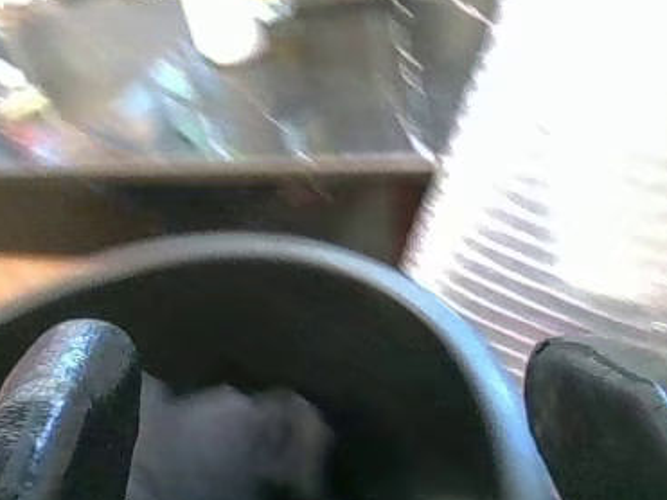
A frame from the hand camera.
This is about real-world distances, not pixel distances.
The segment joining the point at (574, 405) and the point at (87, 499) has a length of 58mm.
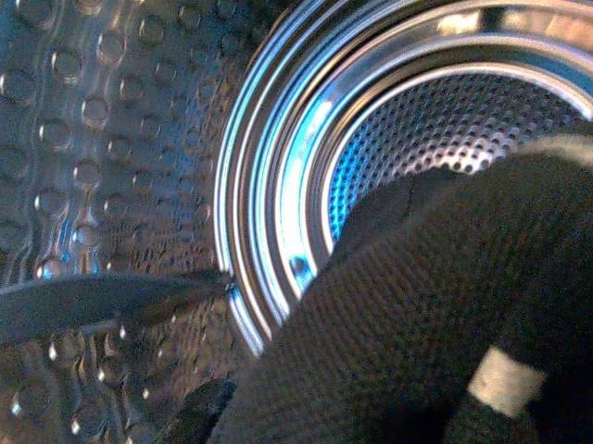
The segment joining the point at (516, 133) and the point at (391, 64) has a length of 172mm.
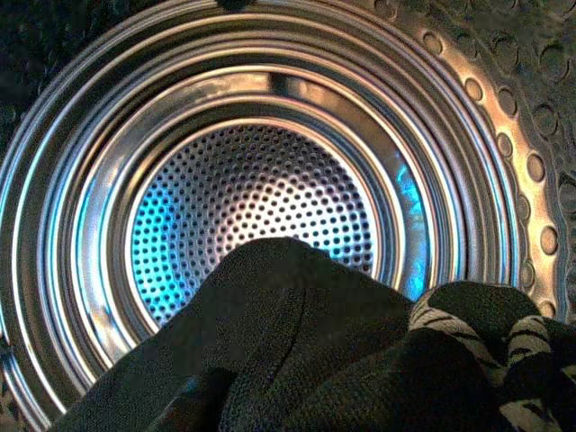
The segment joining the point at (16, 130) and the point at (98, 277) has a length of 198mm.
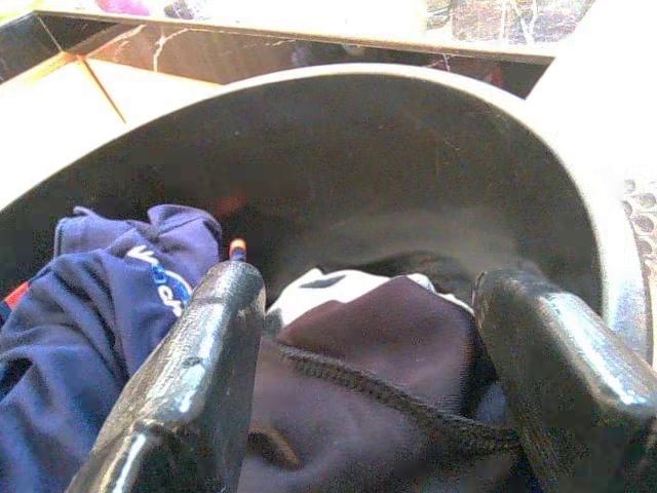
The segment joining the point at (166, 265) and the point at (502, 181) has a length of 168mm.
